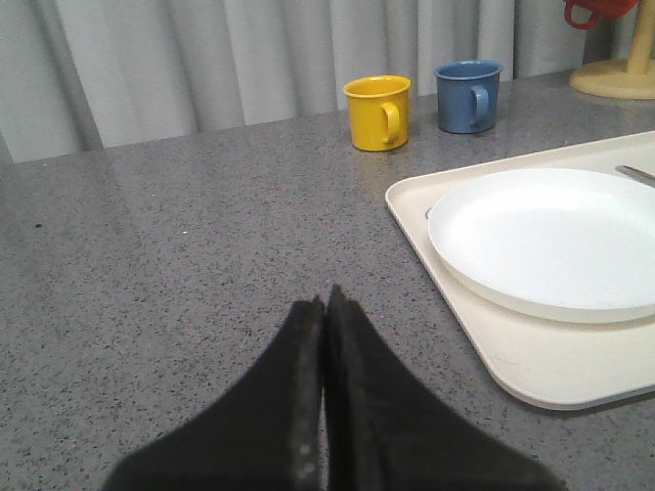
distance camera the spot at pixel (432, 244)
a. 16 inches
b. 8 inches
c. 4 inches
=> a. 16 inches
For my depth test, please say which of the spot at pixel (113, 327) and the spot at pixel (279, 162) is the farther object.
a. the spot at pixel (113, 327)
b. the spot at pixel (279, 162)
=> b. the spot at pixel (279, 162)
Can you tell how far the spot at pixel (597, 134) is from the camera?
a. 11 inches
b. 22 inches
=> b. 22 inches
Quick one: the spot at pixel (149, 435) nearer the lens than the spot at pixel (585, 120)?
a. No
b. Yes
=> b. Yes
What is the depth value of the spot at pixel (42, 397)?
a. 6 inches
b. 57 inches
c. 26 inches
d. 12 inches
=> d. 12 inches
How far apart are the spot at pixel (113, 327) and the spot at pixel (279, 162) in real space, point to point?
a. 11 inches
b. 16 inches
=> a. 11 inches
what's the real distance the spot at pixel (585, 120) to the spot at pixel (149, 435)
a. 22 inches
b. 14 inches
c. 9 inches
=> a. 22 inches
